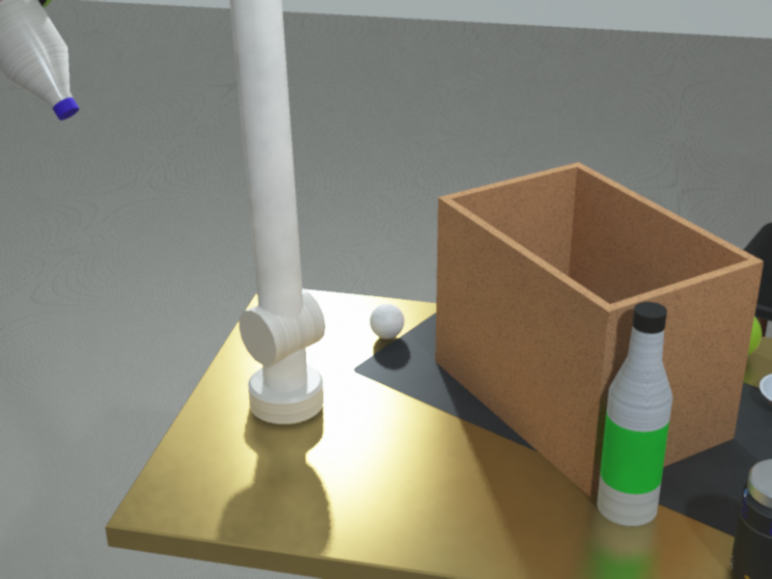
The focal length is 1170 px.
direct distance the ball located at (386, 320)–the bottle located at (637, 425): 1.4 feet
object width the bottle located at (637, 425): 0.2 feet
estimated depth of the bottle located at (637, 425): 3.6 feet
